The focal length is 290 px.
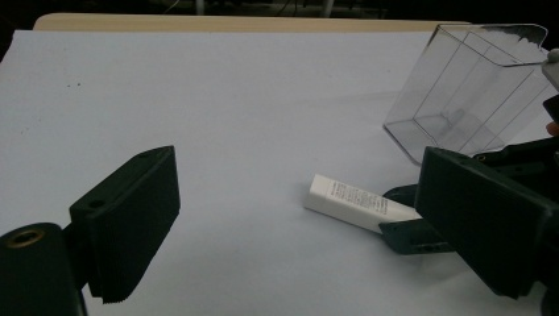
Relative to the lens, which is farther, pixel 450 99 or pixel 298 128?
pixel 298 128

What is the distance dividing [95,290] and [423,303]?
0.184 m

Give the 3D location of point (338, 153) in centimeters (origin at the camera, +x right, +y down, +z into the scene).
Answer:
(5.2, -0.4, 25.7)

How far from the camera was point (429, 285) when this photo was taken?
18.7 centimetres

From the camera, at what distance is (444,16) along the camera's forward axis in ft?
3.756

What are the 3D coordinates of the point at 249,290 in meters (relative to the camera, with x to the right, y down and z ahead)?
(-0.018, 0.078, 0.168)

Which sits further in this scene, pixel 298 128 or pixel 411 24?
pixel 411 24

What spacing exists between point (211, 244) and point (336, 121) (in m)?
0.172

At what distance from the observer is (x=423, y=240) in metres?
0.179

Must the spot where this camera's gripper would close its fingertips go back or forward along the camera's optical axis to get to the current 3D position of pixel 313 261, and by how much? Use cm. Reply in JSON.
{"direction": "forward", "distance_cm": 7.2}

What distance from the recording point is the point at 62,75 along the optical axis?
0.889ft

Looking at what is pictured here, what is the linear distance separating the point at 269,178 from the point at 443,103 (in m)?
0.155

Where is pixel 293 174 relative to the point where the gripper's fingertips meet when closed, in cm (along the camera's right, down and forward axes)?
(0.1, 0.6, 11.9)

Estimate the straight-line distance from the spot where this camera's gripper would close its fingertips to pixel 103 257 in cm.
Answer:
7.2

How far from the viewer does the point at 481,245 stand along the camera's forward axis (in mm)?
77

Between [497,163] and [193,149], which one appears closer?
[497,163]

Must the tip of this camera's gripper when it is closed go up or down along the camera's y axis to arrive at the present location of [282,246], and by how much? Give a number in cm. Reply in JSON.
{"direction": "down", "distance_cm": 5.1}

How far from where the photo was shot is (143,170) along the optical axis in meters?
0.079

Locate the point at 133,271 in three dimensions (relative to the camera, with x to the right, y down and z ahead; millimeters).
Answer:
(-36, 28, 71)

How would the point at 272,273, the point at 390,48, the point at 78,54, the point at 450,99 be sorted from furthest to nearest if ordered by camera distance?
the point at 390,48
the point at 78,54
the point at 450,99
the point at 272,273

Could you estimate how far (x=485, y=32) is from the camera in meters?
0.251

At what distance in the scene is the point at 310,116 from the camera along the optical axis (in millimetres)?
286

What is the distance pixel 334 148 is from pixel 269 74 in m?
0.124

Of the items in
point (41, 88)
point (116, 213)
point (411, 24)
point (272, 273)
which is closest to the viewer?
point (116, 213)

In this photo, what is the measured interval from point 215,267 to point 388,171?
0.165 metres

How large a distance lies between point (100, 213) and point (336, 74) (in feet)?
1.077

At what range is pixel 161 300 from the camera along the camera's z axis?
0.157 meters
